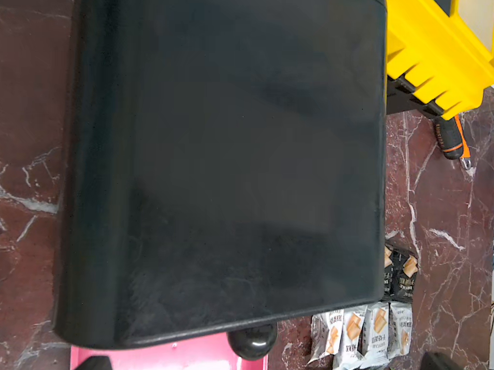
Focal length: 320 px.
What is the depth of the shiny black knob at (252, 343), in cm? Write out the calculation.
Actual size ≈ 2.6 cm
Edge pixels: (231, 348), (276, 339)
Size in pixels = sqrt((276 - 231)^2 + (348 - 339)^2) = 46 px
Distance = focal length * actual size / size in pixels = 320 * 2.6 / 46 = 18.1 cm
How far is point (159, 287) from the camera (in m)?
0.133
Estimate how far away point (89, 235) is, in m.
0.128
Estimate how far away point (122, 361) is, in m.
0.288
